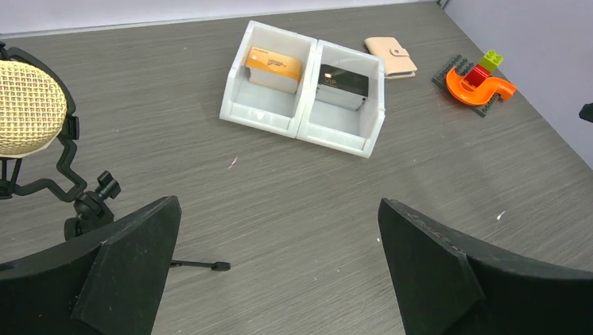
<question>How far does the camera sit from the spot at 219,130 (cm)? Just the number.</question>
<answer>53.5</answer>
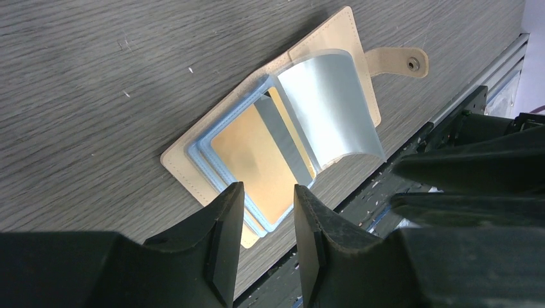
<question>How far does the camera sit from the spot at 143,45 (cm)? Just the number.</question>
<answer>13.1</answer>
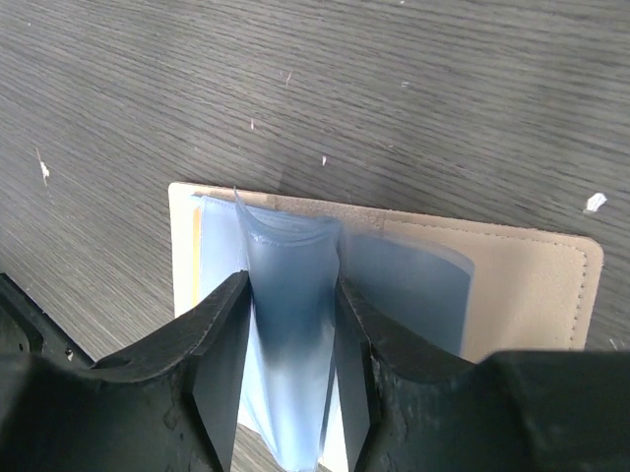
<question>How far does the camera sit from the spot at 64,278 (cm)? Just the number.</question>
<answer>26.0</answer>
